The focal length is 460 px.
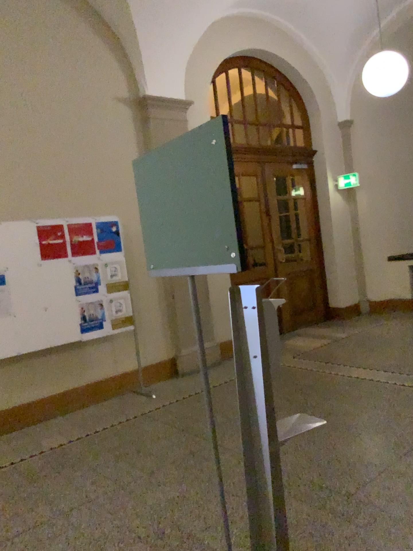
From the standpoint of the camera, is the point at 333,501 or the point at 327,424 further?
the point at 327,424

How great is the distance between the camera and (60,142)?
4895 millimetres

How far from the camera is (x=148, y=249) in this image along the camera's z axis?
156 centimetres

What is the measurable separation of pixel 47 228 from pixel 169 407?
206cm

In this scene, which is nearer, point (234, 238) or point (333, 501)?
point (234, 238)

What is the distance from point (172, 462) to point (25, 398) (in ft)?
6.40

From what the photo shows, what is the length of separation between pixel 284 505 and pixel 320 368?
3.15m

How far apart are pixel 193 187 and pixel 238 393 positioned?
0.76 m

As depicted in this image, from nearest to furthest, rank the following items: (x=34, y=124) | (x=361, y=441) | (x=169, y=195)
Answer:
(x=169, y=195)
(x=361, y=441)
(x=34, y=124)

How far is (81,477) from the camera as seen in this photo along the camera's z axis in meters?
3.18

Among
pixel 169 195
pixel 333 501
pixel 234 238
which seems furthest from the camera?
pixel 333 501

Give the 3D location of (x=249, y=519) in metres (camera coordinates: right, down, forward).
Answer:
(0.22, 1.23, 2.27)

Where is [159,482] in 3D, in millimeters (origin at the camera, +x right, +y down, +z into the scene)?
(-301, 1382, 2996)

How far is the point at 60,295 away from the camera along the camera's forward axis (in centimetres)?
445

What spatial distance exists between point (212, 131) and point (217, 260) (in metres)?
0.34

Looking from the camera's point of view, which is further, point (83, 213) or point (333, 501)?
point (83, 213)

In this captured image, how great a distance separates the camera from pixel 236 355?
5.32 ft

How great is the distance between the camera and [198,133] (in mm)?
1275

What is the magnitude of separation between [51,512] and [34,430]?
152 cm

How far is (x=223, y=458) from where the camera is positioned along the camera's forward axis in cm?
308

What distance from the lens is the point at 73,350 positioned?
474 cm

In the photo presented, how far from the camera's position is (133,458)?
338cm

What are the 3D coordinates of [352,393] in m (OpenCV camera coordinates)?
(1.32, 1.11, 4.12)
